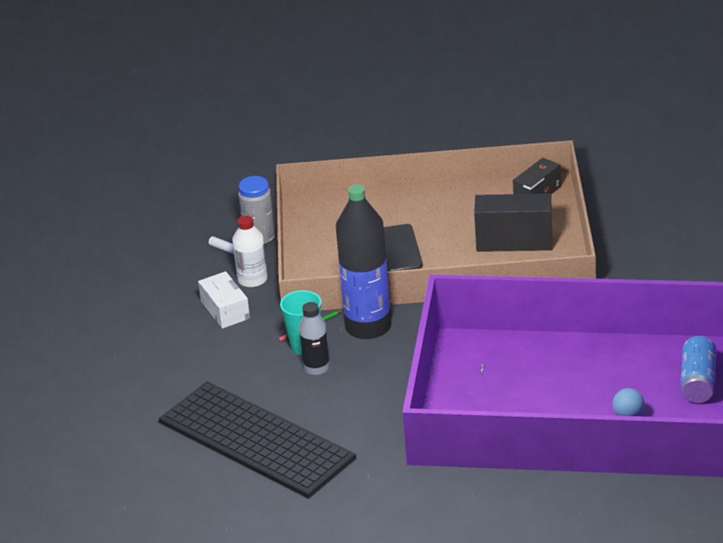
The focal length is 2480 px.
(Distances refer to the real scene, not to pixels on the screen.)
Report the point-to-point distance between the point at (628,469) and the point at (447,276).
about 0.54 m
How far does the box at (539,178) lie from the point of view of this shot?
about 4.93 m
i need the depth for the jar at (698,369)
about 4.40 m
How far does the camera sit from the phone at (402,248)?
about 4.85 m
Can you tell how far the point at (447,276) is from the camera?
about 4.58 m
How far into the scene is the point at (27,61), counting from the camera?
about 5.55 m
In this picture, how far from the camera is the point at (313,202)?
about 5.01 m
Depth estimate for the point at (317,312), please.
about 4.50 m
